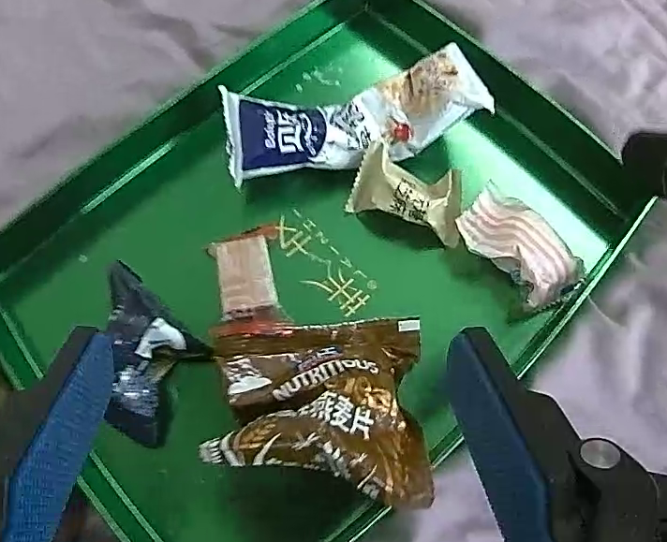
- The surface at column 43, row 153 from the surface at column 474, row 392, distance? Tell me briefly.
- Approximately 28.0 centimetres.
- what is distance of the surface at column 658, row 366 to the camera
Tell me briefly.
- Around 25.5 centimetres.
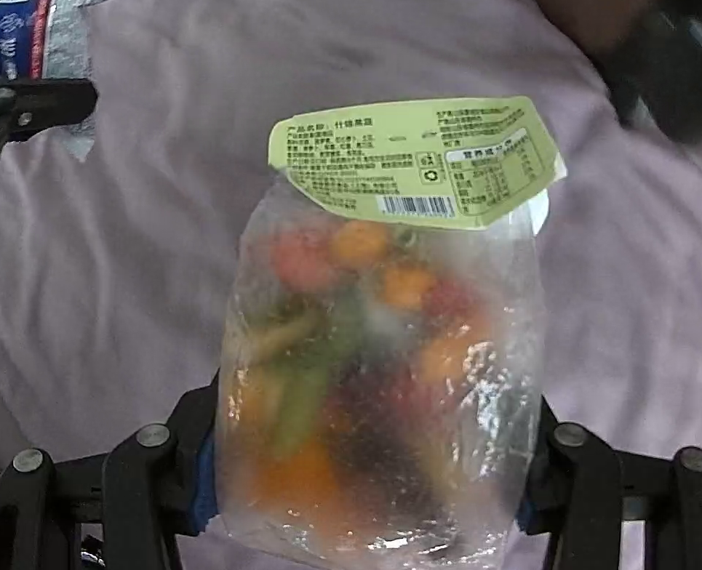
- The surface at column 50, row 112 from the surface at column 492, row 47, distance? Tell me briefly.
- Approximately 18.5 centimetres.
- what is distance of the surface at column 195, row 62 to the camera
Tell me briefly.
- Around 19.8 centimetres.
